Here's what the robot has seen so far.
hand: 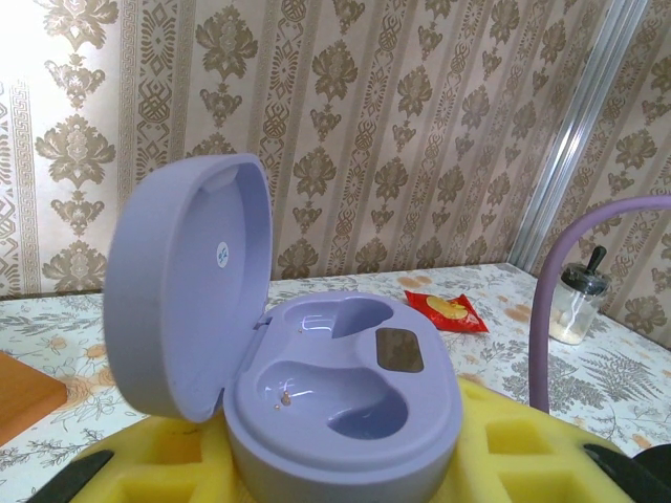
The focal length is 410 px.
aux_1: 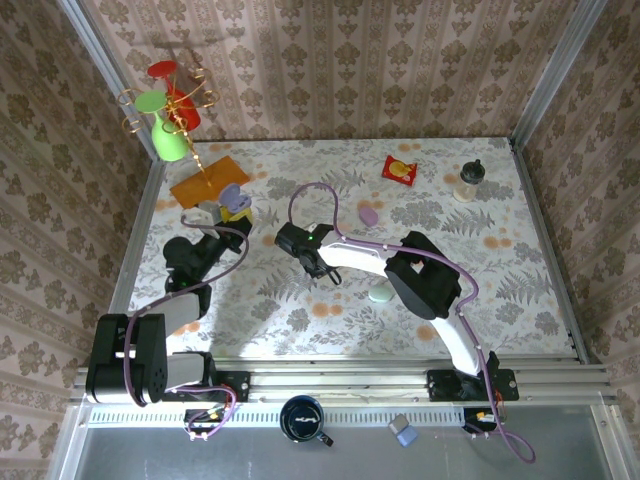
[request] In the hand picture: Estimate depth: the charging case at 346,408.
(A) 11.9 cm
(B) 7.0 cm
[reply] B
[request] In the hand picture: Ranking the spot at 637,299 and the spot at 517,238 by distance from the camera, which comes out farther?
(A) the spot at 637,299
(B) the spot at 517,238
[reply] B
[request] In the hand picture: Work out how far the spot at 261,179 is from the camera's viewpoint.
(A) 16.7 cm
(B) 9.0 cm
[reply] B
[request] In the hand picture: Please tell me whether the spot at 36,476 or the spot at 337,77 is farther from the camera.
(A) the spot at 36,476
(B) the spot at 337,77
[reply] B
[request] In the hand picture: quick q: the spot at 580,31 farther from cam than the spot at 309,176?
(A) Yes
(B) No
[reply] A
